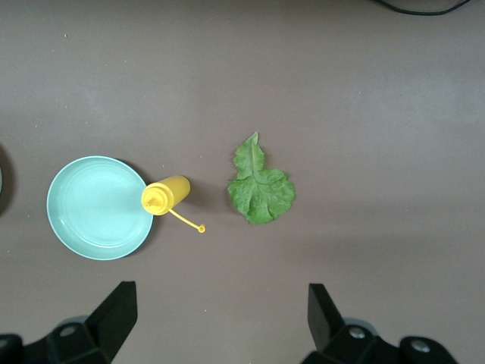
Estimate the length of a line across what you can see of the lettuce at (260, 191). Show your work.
True size ≈ 14.5 cm
Opposite edges: (234, 154), (278, 216)
Apparent size = √((278 − 234)² + (216 − 154)²) = 76 px
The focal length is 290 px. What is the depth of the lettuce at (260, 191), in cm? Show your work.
Distance = focal length × true size / apparent size = 290 × 14.5 / 76 = 55.3 cm
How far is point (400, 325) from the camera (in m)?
0.597
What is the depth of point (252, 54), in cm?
52.9
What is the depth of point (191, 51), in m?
0.529
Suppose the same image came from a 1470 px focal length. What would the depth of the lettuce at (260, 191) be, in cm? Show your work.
Distance = focal length × true size / apparent size = 1470 × 14.5 / 76 = 280.5 cm
